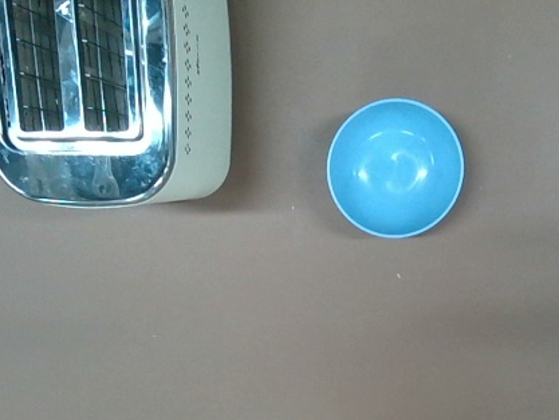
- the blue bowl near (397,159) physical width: 13.9 cm
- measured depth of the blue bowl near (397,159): 54.9 cm
